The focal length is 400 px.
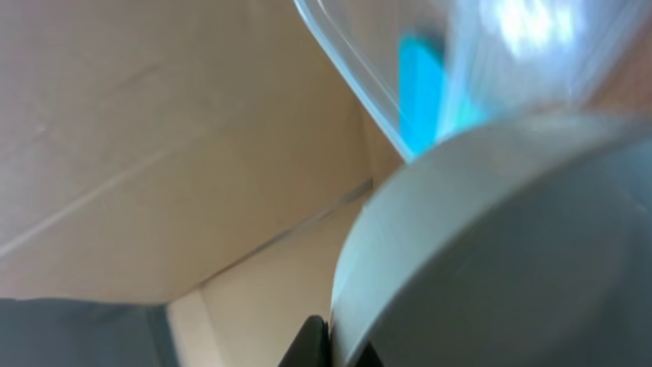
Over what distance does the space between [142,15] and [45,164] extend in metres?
0.270

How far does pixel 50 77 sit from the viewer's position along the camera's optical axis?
0.460 m

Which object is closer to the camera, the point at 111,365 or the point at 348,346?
the point at 348,346

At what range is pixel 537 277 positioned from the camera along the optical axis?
121 millimetres

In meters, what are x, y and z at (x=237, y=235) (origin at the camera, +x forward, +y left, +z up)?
(1.102, 0.244, -0.145)

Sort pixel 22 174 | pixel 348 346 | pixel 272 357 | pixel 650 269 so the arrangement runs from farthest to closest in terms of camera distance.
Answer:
pixel 272 357 > pixel 22 174 > pixel 650 269 > pixel 348 346

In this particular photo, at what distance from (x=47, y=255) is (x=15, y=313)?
1.673 ft

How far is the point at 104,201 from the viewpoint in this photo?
2.271ft

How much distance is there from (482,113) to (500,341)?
10.15 inches

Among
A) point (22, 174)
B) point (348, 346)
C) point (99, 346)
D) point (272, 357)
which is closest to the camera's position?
point (348, 346)

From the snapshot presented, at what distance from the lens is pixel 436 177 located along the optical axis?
0.269 feet

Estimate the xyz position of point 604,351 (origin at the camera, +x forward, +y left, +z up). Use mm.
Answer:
(120, -87, -52)

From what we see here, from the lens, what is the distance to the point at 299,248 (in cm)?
126.5

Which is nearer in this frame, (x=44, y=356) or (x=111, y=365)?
(x=44, y=356)

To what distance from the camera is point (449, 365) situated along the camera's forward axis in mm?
125

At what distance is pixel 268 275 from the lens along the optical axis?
1.250 meters

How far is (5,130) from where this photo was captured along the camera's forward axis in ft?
1.590

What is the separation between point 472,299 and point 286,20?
20.69 inches

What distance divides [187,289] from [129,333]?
329mm

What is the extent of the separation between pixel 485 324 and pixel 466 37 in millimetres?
248

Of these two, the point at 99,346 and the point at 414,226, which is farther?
the point at 99,346

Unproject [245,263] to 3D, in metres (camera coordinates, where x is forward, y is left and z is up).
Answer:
(1.266, 0.257, -0.256)

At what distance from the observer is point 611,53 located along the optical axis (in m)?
0.197
